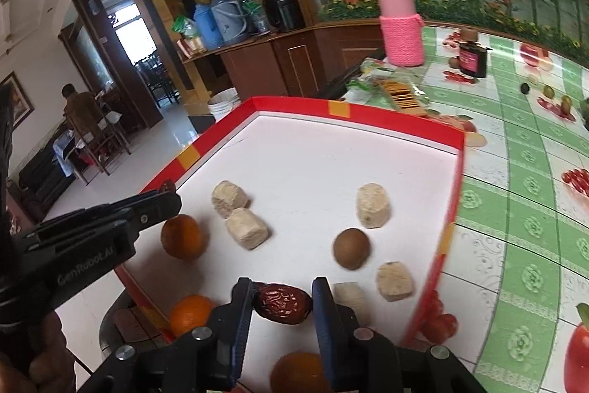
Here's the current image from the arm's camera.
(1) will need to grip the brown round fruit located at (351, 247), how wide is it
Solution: 2.4 centimeters.
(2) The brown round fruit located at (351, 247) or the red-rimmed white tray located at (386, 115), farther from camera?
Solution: The red-rimmed white tray.
